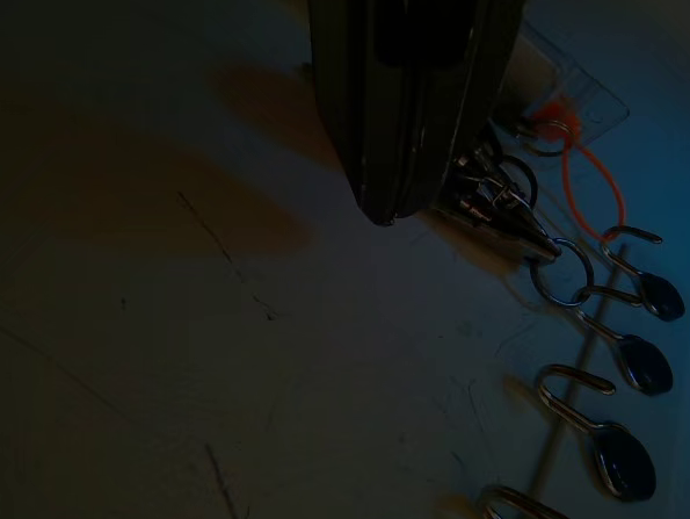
Input: What depth would a depth sensor at the camera report for point (x=426, y=89), in cm?
Output: Point (x=426, y=89) appears at a camera distance of 7.2 cm.
Input: Give the depth of point (x=400, y=189) relative to the camera. Report lengths in cm.
Output: The camera is separated from point (x=400, y=189) by 8.9 cm.
Input: Estimate depth: point (x=367, y=92). Report lengths in cm.
Output: The distance from the camera to point (x=367, y=92) is 7.2 cm.
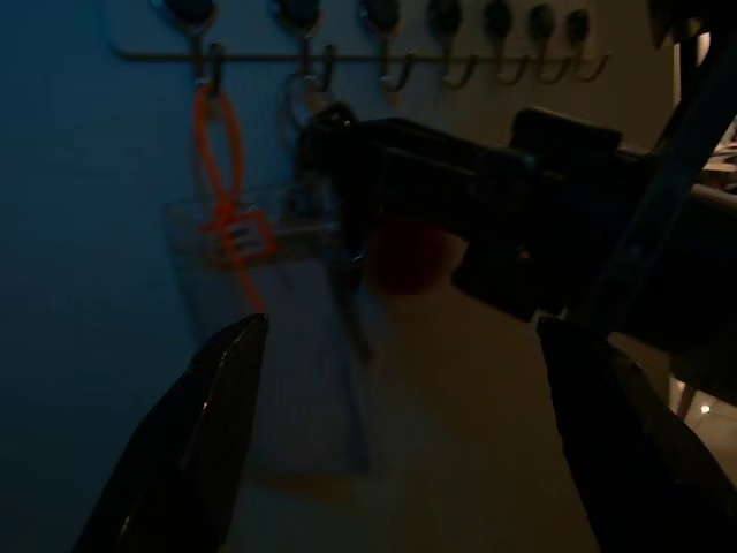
Input: What depth would a depth sensor at the camera report for point (x=561, y=61), in cm?
Output: Point (x=561, y=61) appears at a camera distance of 27.0 cm.
Input: Give the depth of point (x=278, y=175) relative to the camera. Report lengths in cm.
Output: The camera is separated from point (x=278, y=175) by 16.8 cm.
Input: Estimate depth: point (x=95, y=154). Report lengths in cm.
Output: The distance from the camera to point (x=95, y=154) is 13.5 cm.
